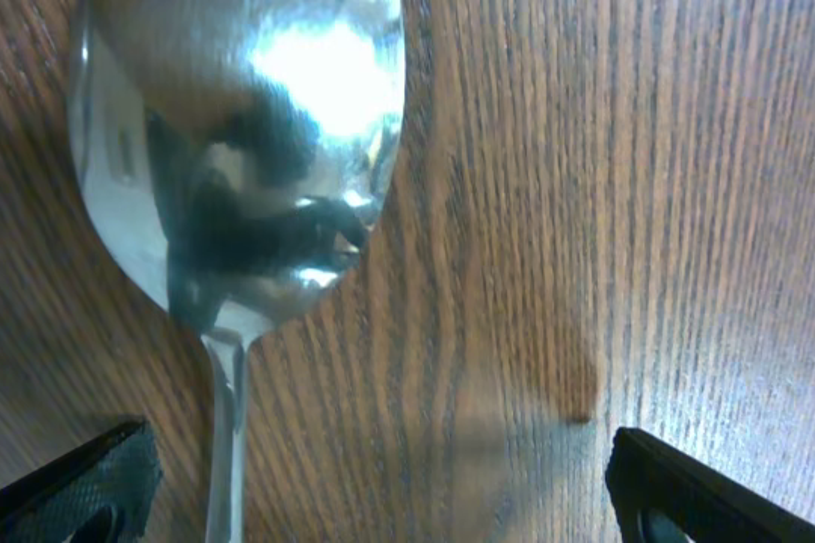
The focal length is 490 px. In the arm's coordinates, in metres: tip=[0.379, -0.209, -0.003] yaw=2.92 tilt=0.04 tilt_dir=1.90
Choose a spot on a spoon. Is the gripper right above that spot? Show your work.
Spoon: at (237, 92)
Where the gripper would land: (377, 429)
Gap right in the picture ~ -0.018 m
Gap up in the picture ~ 0.066 m
Picture right, in the arm's axes = (cos(yaw), sin(yaw)) = (cos(2.92), sin(2.92)) = (-0.976, 0.220)
Picture up, in the arm's axes = (-sin(yaw), cos(yaw)) = (-0.220, -0.976)
Move = gap right * picture right + gap up * picture up = -0.018 * (-0.976, 0.220) + 0.066 * (-0.220, -0.976) = (0.003, -0.068) m
Target = tip + move = (0.379, -0.209) + (0.003, -0.068) = (0.382, -0.277) m
Distance to move = sqrt(0.003**2 + (-0.068)**2) = 0.068 m
Lined up (within 0.02 m)? 0.068 >= 0.02, so no
